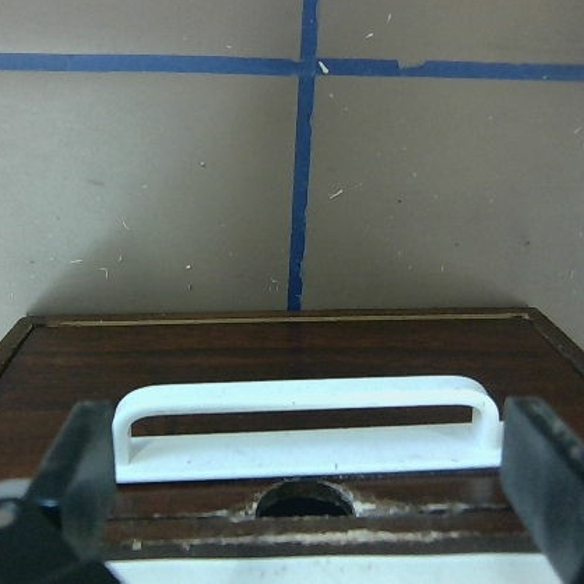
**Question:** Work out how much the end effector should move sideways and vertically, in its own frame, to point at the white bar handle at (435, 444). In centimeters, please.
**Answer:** right by 6.2 cm / down by 7.3 cm

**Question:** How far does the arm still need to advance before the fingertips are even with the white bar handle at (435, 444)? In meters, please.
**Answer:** 0.116 m

